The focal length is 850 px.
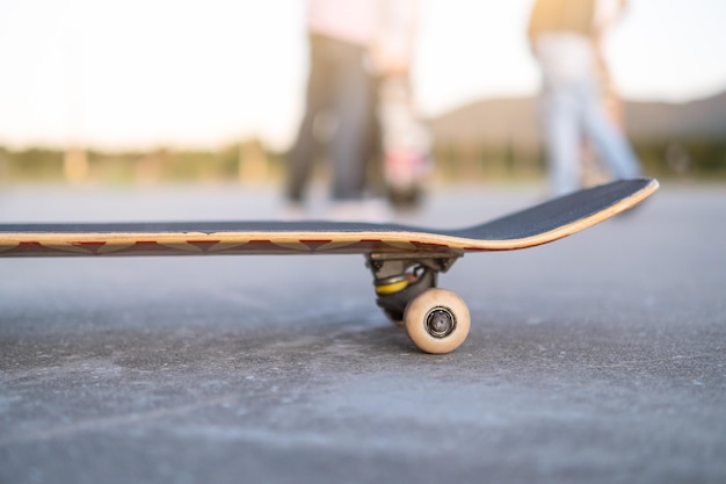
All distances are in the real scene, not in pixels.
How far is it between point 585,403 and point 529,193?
11.8 metres

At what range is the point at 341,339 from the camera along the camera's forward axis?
6.53 feet

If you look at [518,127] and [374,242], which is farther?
[518,127]

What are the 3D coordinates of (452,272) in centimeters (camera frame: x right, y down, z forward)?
(36, 12, 340)

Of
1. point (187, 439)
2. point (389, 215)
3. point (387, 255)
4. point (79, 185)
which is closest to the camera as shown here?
point (187, 439)

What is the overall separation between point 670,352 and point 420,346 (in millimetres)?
549

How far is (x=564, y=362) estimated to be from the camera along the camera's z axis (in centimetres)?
172

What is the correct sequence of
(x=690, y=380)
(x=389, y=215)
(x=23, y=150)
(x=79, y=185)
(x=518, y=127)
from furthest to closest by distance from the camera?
(x=518, y=127), (x=23, y=150), (x=79, y=185), (x=389, y=215), (x=690, y=380)

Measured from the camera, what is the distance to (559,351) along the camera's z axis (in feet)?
6.06

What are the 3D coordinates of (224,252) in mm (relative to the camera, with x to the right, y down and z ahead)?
(-304, 23, 1867)

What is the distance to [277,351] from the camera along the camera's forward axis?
1846 millimetres

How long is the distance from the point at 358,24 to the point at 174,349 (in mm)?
3608

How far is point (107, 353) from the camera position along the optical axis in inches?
72.1

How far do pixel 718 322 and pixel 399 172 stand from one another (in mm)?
5086

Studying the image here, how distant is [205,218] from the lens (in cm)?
611

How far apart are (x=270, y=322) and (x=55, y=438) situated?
1066mm

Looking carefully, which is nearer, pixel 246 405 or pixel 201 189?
pixel 246 405

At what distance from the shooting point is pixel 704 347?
1878 mm

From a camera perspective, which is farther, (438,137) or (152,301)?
(438,137)

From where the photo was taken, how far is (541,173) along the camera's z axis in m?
22.1

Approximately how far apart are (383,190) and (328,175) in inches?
71.5

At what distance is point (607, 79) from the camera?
259 inches

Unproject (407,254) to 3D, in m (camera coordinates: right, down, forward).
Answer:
(0.10, 0.03, 1.89)
